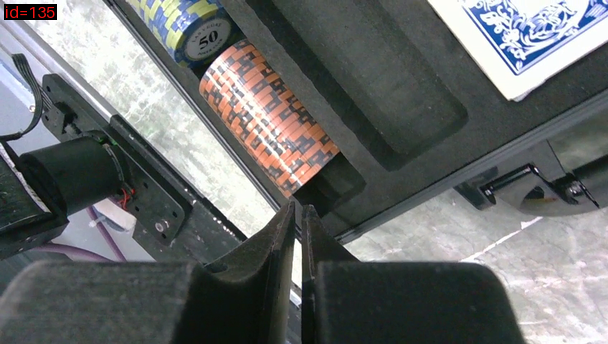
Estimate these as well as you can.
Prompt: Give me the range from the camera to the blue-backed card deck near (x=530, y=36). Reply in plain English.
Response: I'd say 3.6 inches.

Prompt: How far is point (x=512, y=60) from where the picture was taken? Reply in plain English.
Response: Looks like 3.8 inches.

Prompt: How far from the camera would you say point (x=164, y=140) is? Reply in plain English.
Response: I'd say 10.9 inches.

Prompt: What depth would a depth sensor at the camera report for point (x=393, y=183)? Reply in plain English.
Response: It's 5.5 inches away.

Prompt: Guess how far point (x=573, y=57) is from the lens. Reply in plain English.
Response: I'd say 3.6 inches.

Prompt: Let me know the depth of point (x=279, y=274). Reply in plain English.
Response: About 3.4 inches.

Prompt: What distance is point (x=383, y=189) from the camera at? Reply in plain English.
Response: It's about 5.6 inches away.

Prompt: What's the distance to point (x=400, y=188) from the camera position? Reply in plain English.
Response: 5.5 inches or so.

